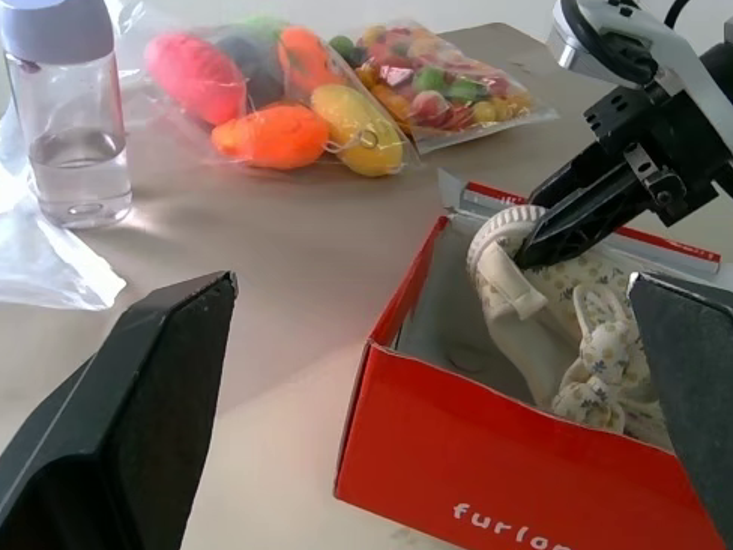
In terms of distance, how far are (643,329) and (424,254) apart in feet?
0.583

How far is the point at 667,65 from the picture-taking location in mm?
229

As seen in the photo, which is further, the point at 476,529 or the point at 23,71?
the point at 23,71

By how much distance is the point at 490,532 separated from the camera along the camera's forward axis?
0.215 metres

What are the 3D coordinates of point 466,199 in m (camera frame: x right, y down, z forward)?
(0.067, -0.051, 0.398)

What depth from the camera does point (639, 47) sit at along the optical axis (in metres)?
0.228

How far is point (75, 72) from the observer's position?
314mm

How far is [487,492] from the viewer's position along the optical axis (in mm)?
206

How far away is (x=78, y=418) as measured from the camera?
0.063 meters

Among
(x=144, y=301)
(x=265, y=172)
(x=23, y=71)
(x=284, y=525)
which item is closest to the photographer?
(x=144, y=301)

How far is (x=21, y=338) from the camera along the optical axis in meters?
0.289

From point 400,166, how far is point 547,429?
0.294 meters

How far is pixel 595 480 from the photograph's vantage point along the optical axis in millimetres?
190

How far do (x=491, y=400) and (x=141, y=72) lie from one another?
1.107 feet

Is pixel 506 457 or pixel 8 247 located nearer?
pixel 506 457

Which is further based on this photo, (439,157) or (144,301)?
(439,157)

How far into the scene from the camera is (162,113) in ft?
1.366

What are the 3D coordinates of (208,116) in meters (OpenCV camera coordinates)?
(-0.112, -0.113, 0.421)

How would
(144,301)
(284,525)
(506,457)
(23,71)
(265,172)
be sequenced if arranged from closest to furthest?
(144,301), (506,457), (284,525), (23,71), (265,172)

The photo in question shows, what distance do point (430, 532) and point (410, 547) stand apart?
25mm

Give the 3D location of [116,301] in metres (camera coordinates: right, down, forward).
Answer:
(-0.131, 0.014, 0.314)

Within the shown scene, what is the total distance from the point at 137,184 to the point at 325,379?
0.197 metres

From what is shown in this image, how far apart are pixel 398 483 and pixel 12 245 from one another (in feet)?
0.806
